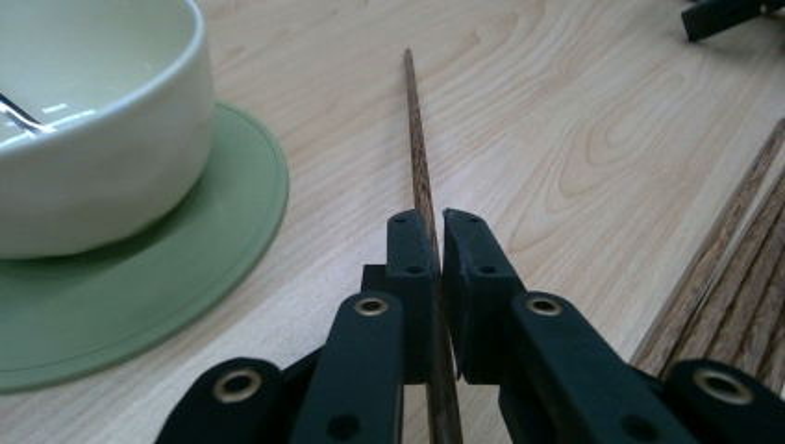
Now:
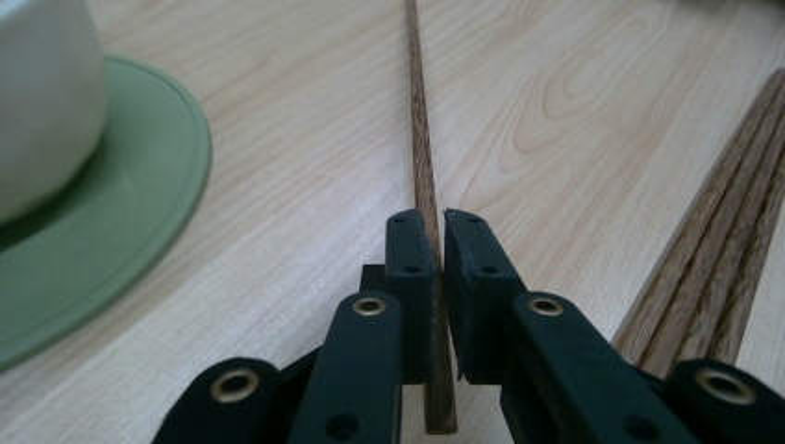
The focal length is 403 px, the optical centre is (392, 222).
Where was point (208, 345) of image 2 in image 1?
[289, 353]
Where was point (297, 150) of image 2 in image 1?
[363, 186]
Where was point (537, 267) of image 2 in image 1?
[582, 302]
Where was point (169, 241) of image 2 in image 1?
[255, 261]
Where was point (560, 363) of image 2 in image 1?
on the gripper
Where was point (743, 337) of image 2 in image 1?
out of view
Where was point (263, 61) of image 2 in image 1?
[332, 105]
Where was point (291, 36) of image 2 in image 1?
[355, 83]
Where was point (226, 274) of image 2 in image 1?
[304, 293]
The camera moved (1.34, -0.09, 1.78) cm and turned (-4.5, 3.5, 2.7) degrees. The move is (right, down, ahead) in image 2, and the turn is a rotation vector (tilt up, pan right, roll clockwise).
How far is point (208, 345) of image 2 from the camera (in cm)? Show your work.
Match in image 1: (289, 353)
Lens distortion: small
With the camera's turn undone = (289, 353) rotated by (4.5, -3.5, -2.7) degrees = (271, 326)
Shift in x = 271 - 208 = 63 px
Pixels from centre = 271 - 392 = -121 px
Depth = (focal length * move right - pixels from centre * move ahead) / shift = (403 * 1.34 - (-121) * 1.78) / 63 = (540.02 - (-215.38)) / 63 = 755.4 / 63 = 12.0 cm
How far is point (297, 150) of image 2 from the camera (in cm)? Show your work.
Match in image 1: (363, 186)
Lens distortion: small
With the camera's turn undone = (363, 186) rotated by (4.5, -3.5, -2.7) degrees = (335, 155)
Shift in x = 335 - 297 = 38 px
Pixels from centre = 335 - 392 = -57 px
Depth = (focal length * move right - pixels from centre * move ahead) / shift = (403 * 1.34 - (-57) * 1.78) / 38 = (540.02 - (-101.46)) / 38 = 641.48 / 38 = 16.9 cm
